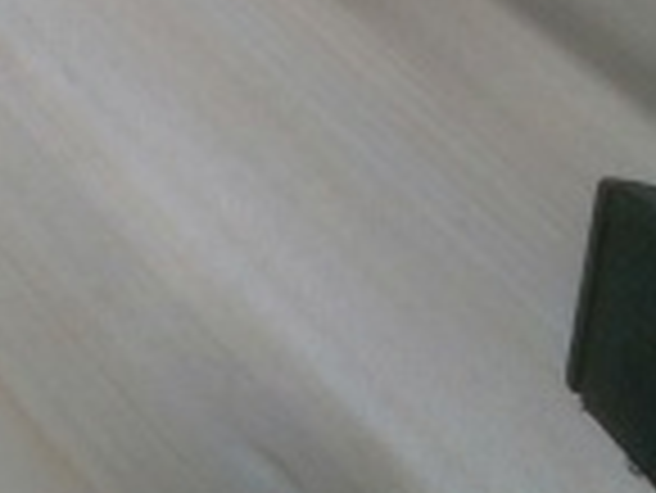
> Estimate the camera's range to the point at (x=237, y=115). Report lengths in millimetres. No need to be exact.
That's 166 mm.
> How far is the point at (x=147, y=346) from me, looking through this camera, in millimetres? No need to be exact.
That's 150 mm.
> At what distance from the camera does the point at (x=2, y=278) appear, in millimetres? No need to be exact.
149 mm from the camera.
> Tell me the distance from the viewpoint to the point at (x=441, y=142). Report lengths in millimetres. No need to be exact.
It's about 170 mm away.
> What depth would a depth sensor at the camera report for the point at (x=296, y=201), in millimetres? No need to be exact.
The depth is 162 mm.
